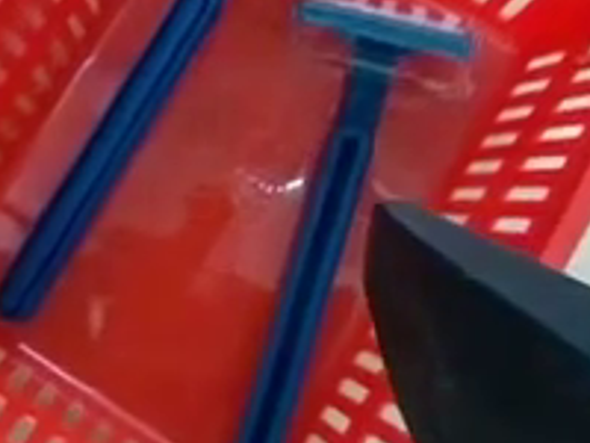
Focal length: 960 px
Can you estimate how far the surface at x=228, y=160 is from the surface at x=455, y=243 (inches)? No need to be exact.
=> Looks like 5 in.
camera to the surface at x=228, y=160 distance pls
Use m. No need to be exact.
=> 0.23 m, roughly.
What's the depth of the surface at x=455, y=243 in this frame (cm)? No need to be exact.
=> It's roughly 10 cm from the lens.
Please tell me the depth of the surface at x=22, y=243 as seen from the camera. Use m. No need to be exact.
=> Looks like 0.22 m.
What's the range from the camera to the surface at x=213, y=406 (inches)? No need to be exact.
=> It's 9 in away.
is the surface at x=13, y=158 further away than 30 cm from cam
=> no
